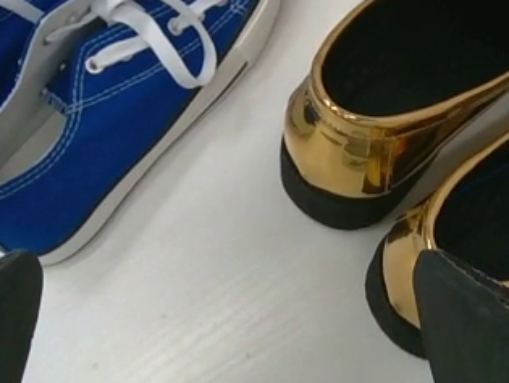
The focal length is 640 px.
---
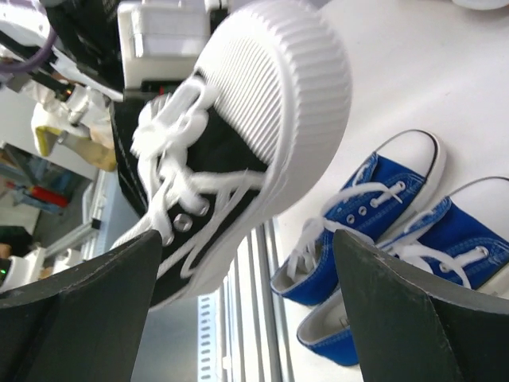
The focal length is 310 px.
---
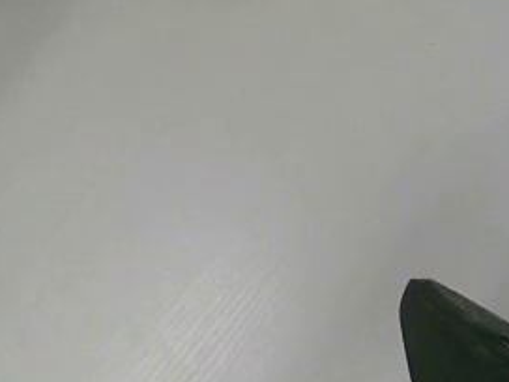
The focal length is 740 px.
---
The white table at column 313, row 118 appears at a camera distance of 42.3 cm.
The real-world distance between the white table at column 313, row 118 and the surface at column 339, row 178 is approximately 4.3 cm.
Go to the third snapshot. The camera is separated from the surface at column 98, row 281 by 43.6 cm.
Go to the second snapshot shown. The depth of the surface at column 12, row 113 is 242.9 cm.
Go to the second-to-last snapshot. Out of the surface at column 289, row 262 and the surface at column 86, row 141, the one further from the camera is the surface at column 86, row 141.
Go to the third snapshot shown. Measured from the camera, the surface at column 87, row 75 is 51.9 cm away.
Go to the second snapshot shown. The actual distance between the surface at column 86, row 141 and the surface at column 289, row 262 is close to 72.6 cm.
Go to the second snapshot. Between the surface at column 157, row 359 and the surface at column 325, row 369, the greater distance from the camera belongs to the surface at column 157, row 359.
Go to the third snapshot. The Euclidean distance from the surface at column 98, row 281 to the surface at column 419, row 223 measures 19.1 cm.
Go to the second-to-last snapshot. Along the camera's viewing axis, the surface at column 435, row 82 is 40.3 cm out.
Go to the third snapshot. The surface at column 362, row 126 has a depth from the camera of 40.8 cm.
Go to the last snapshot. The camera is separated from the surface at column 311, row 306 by 37.5 cm.
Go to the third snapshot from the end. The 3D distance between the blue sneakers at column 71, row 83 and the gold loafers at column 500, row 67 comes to 20.9 cm.
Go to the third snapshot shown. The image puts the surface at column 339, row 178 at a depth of 40.0 cm.
